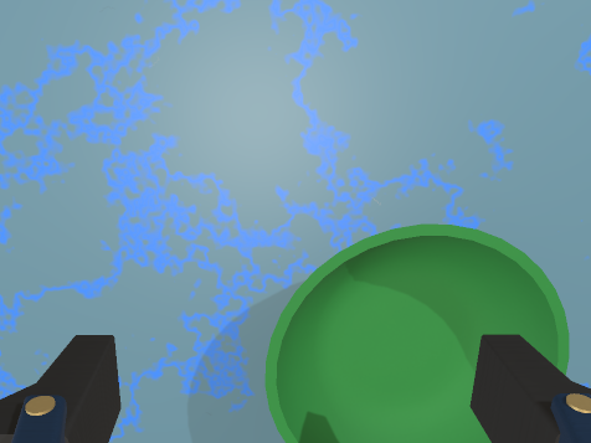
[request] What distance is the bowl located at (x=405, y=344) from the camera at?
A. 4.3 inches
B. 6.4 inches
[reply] B
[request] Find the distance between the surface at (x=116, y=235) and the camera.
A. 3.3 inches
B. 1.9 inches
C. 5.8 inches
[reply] C
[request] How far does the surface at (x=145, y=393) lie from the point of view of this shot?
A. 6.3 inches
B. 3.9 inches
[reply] A
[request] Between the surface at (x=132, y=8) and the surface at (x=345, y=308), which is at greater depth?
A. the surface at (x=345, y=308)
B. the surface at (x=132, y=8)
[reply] A
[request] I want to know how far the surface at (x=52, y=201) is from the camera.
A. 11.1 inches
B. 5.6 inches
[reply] B
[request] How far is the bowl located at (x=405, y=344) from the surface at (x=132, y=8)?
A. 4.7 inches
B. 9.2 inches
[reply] A
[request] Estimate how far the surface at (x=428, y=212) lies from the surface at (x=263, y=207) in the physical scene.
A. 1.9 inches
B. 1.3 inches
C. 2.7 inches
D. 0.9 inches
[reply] A
